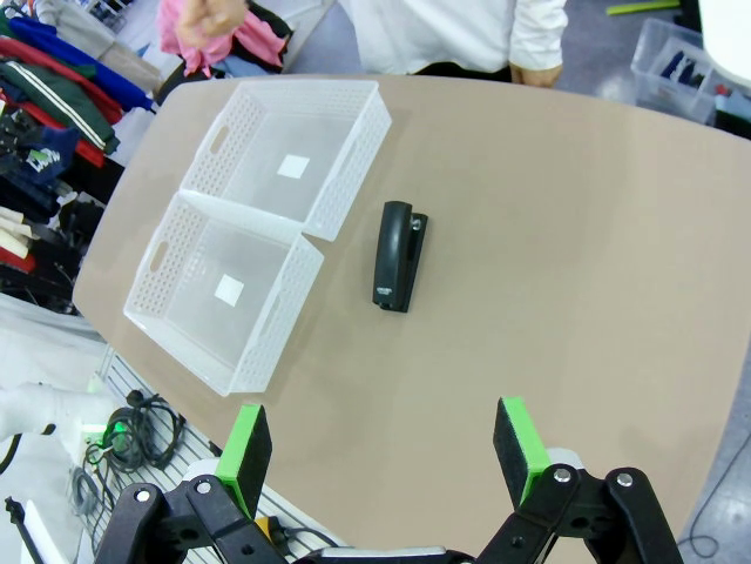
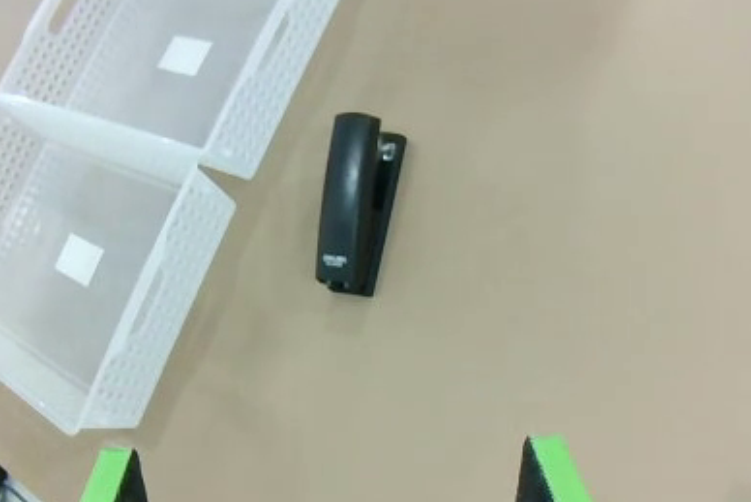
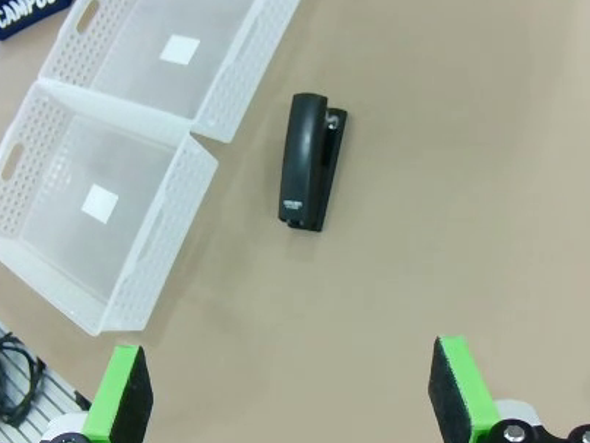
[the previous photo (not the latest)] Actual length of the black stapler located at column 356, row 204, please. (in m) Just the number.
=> 0.114
